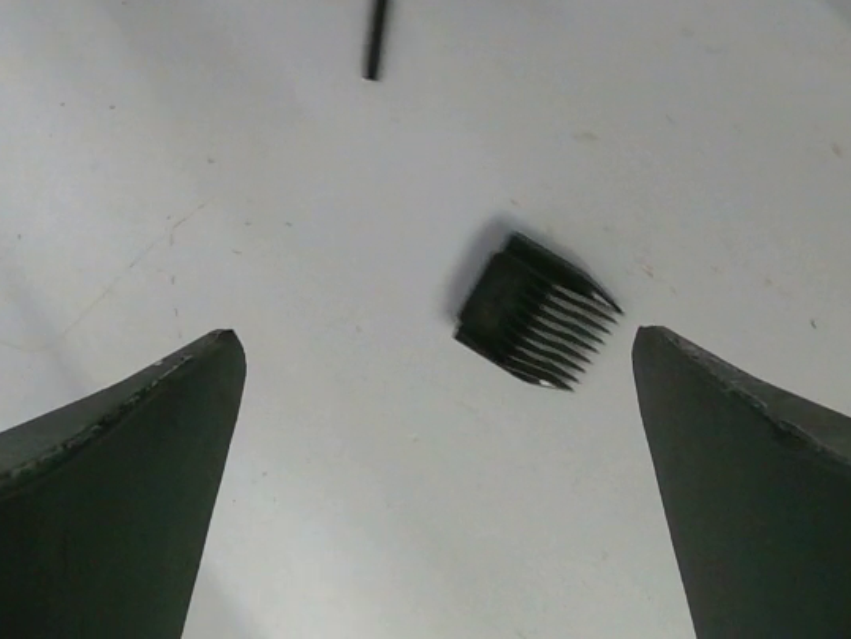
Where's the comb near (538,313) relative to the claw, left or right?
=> Right, judging by the image.
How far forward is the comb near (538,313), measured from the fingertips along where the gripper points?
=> Around 7.1 cm forward.
